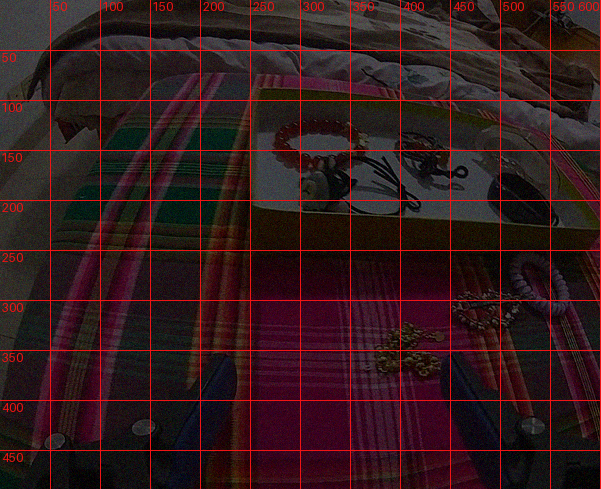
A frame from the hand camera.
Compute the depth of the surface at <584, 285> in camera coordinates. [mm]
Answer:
197
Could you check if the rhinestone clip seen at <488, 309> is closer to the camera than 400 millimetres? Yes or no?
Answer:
yes
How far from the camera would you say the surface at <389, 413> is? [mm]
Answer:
130
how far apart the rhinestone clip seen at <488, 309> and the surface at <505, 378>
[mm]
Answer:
43
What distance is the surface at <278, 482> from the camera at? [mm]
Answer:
108
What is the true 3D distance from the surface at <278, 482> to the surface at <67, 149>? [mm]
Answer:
1407
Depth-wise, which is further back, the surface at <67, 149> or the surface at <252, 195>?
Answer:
surface at <67, 149>
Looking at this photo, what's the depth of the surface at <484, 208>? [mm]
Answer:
232
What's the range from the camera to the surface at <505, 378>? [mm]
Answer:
144
